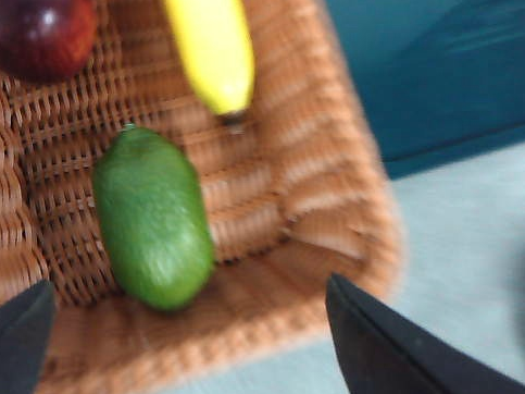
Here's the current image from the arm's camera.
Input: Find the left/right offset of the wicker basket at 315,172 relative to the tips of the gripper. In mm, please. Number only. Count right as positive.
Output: 61
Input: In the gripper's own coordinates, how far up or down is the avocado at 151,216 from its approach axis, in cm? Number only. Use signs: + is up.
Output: -2.1
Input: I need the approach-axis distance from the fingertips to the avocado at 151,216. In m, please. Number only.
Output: 0.086
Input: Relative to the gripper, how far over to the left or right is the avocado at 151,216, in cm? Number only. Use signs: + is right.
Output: -1.8
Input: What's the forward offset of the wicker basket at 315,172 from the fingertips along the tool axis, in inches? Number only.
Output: 5.0
